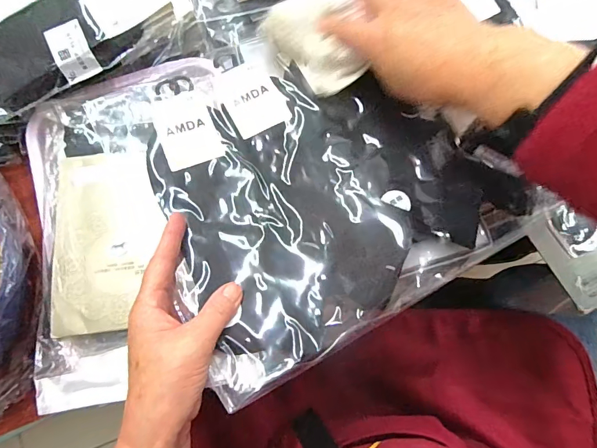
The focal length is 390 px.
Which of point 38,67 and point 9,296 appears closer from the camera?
point 9,296

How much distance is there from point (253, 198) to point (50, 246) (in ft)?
0.649

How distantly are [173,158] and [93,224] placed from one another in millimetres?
104

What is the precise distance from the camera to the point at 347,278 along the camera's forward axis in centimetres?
30.3

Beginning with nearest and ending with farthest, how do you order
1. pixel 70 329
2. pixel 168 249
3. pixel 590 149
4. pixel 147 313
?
pixel 590 149 < pixel 147 313 < pixel 168 249 < pixel 70 329

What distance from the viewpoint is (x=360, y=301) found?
11.70 inches

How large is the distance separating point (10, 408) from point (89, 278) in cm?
17.7

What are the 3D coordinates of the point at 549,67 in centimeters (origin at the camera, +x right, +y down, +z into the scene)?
(14.1, -8.9, 23.3)

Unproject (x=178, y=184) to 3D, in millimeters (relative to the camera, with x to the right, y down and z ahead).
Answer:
(-103, -34, 330)

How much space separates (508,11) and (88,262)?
0.466m

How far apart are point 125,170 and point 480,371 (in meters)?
0.451

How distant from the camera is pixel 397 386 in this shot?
0.511 meters

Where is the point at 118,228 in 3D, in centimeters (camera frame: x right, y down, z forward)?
(-17.0, 0.4, 35.9)

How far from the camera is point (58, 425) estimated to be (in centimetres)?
84.6

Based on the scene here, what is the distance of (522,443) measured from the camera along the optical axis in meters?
0.432

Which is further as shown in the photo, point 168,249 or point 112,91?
point 112,91

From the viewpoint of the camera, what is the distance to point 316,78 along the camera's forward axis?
36.0 cm

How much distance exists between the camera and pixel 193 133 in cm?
34.8

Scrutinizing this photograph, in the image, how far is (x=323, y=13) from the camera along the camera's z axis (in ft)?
1.176

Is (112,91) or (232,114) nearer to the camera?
(232,114)

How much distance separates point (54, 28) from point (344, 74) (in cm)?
28.7

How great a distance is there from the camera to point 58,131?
384 mm

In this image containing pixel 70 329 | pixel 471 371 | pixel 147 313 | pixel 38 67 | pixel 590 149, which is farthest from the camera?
pixel 471 371
